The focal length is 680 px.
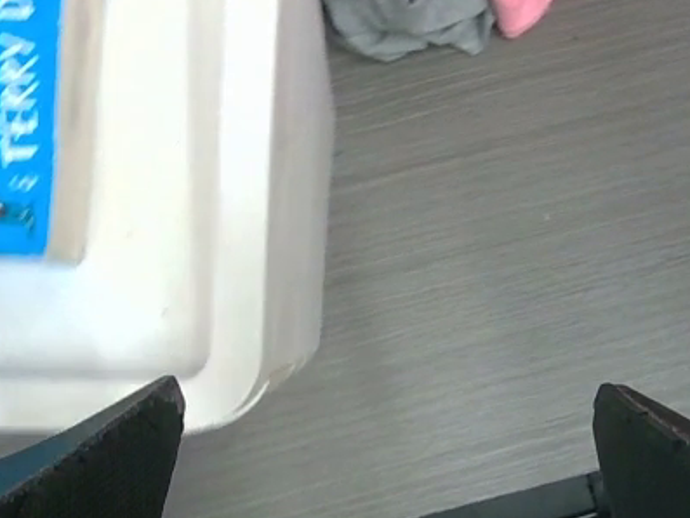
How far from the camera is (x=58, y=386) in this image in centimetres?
20.1

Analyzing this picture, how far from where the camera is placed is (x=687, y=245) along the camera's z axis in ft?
1.477

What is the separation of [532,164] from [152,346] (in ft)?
1.058

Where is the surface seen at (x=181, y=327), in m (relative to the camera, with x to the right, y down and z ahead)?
(-0.049, 0.021, 0.212)

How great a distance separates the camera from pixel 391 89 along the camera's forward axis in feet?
1.531

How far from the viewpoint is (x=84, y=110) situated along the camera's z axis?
0.210 meters

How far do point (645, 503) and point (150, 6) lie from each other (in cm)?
19.7

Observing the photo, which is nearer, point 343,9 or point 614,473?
point 614,473

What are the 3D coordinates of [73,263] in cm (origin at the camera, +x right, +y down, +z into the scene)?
(-8.0, 0.2, 21.0)

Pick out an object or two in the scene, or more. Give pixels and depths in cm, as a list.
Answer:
- white bin (238,339): 19.7 cm

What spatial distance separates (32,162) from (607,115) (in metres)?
0.383

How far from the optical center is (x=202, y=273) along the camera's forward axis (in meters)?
0.213

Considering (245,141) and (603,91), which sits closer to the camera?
(245,141)

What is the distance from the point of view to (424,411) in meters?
0.445

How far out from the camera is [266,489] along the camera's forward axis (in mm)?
444

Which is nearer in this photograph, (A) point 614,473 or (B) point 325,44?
(A) point 614,473

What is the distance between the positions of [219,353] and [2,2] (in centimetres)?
11.1

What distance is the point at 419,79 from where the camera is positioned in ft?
1.532
